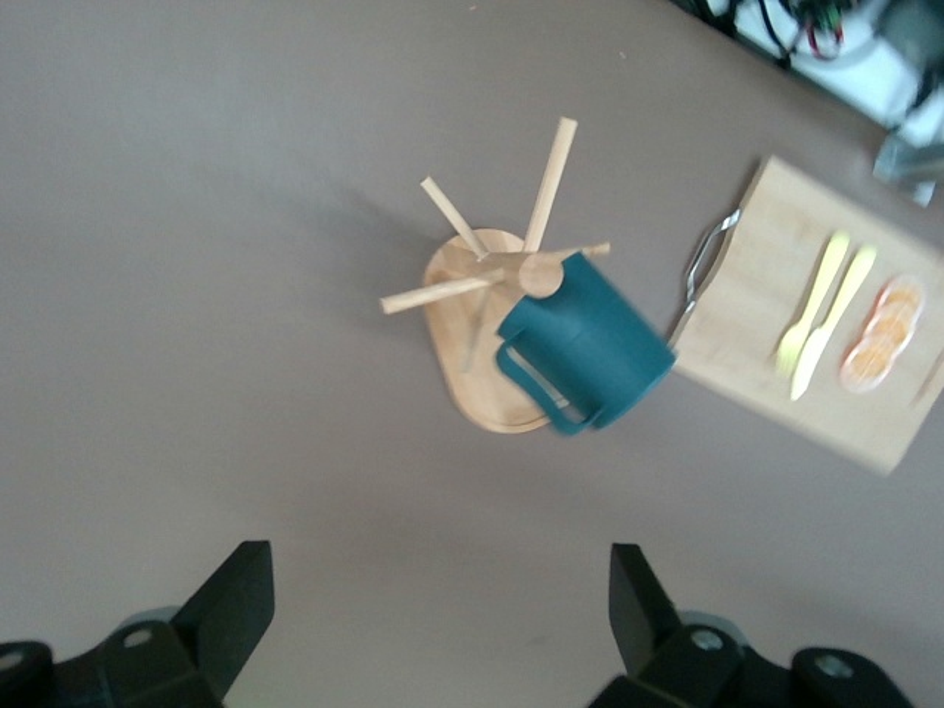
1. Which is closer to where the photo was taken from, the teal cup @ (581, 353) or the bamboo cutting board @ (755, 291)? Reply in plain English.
Of the teal cup @ (581, 353) and the bamboo cutting board @ (755, 291), the one in front from the camera's view is the teal cup.
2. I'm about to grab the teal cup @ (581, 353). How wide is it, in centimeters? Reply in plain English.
Side to side, the width of the teal cup @ (581, 353) is about 9.0 centimeters.
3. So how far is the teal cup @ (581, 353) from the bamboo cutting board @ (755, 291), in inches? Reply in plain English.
A string stretched from the teal cup @ (581, 353) to the bamboo cutting board @ (755, 291) would measure 14.7 inches.
